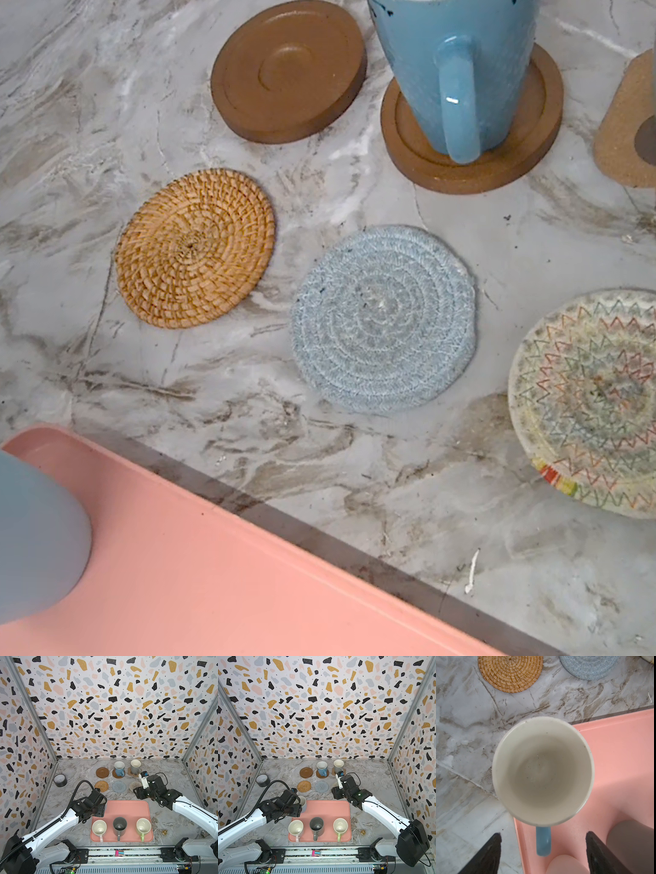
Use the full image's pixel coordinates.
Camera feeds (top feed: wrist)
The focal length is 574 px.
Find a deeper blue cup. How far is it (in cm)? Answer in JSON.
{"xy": [454, 12], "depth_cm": 23.8}
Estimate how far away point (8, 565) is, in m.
0.248
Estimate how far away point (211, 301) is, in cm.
34.2
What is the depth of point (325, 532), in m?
0.286
